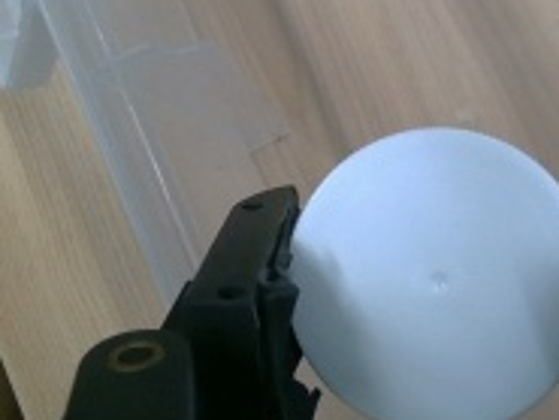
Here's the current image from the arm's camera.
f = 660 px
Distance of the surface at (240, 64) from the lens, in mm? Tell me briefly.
The camera sees the surface at (240, 64) at a depth of 220 millimetres.
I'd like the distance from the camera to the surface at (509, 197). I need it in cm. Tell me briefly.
In this image, the depth of the surface at (509, 197) is roughly 8.4 centimetres.
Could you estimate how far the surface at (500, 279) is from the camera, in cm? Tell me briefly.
The distance between the lens and the surface at (500, 279) is 8.3 centimetres.
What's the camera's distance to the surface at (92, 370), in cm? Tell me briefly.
Measured from the camera, the surface at (92, 370) is 6.9 centimetres away.
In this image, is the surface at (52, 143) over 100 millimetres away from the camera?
Yes
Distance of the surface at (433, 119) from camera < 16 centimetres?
No
